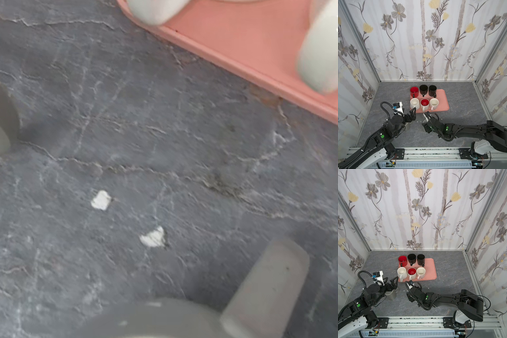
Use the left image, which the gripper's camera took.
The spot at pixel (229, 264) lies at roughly 19.5 cm from the camera.
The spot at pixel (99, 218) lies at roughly 20.5 cm from the camera.
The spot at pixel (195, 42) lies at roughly 22.1 cm from the camera.
